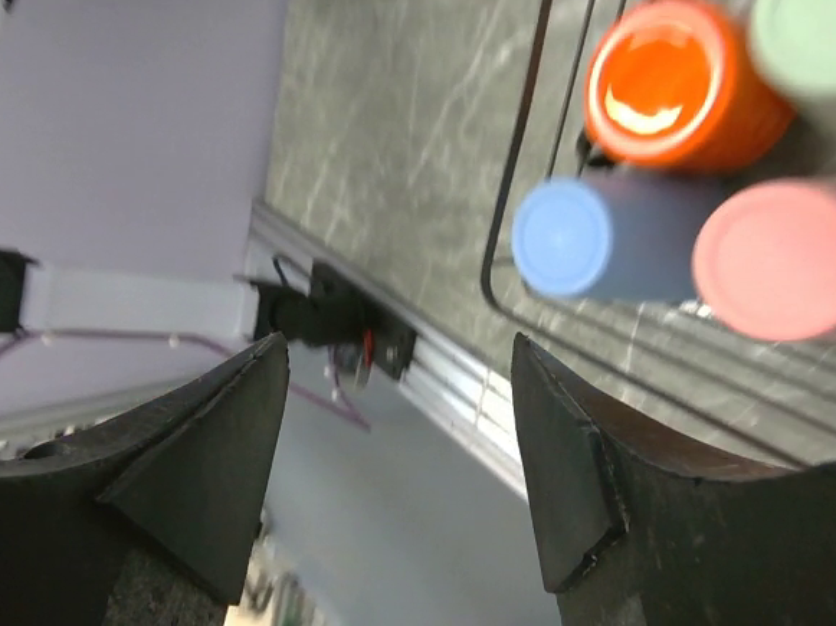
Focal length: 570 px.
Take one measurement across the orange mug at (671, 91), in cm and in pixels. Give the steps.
Physical span ≈ 10.4 cm
Opposite edges: (625, 15), (722, 173)
Span in pixels = √((722 − 625)² + (173 − 15)²) = 185 px
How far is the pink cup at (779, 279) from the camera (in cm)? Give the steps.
Physical span ≈ 6.0 cm
Opposite edges: (779, 180), (779, 340)
Span in pixels = 340 − 180 = 160 px
Distance = focal length × physical span / span in pixels = 570 × 6.0 / 160 = 21.4 cm
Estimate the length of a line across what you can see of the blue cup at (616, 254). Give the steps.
Physical span ≈ 6.7 cm
Opposite edges: (615, 299), (619, 172)
Span in pixels = √((619 − 615)² + (299 − 172)²) = 127 px
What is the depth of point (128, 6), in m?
0.647
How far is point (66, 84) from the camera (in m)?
0.640
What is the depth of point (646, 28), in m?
0.285
